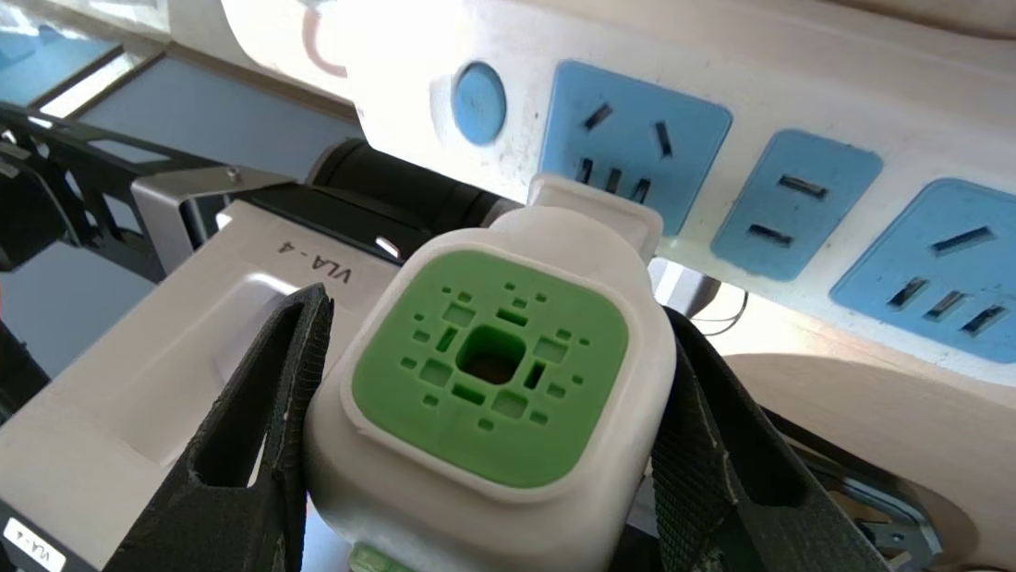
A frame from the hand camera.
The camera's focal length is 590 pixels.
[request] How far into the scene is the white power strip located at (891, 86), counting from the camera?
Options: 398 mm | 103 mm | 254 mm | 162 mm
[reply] 103 mm
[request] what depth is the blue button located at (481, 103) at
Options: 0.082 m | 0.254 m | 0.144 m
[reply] 0.144 m
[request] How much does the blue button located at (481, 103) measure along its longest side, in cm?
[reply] 2.0 cm.
